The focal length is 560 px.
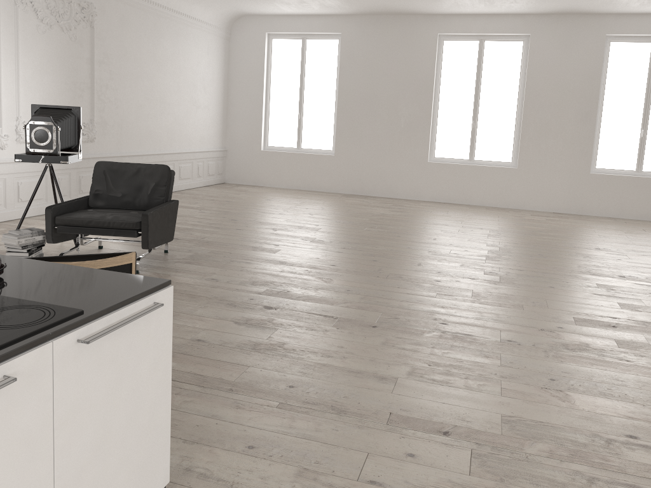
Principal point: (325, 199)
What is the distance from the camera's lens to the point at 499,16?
1109 centimetres

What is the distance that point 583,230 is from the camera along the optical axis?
360 inches

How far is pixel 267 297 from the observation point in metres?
4.74

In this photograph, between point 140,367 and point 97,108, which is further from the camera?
point 97,108

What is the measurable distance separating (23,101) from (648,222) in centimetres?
1057

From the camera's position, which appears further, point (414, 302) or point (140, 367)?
point (414, 302)

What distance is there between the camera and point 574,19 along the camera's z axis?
10.7 metres

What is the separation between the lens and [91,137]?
8.68 m

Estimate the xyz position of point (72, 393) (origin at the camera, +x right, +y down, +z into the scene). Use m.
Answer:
(-0.70, 0.54, 1.56)

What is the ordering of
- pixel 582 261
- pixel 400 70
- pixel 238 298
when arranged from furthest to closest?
pixel 400 70
pixel 582 261
pixel 238 298

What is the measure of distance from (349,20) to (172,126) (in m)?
4.36

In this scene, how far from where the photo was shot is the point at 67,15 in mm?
8037

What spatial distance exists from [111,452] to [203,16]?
1093 centimetres

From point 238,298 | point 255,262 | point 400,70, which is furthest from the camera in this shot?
point 400,70

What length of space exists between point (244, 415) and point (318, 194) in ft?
30.1

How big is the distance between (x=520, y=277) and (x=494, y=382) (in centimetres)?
272

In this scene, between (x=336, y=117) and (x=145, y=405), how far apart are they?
1068 centimetres

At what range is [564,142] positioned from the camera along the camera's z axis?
1099 cm

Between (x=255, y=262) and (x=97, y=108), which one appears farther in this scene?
(x=97, y=108)

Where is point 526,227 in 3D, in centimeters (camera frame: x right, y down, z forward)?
(324, 47, 909)

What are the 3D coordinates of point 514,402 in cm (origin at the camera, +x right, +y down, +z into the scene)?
(105, 113, 312)

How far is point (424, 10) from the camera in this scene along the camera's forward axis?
11083mm

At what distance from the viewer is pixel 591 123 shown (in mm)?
10816
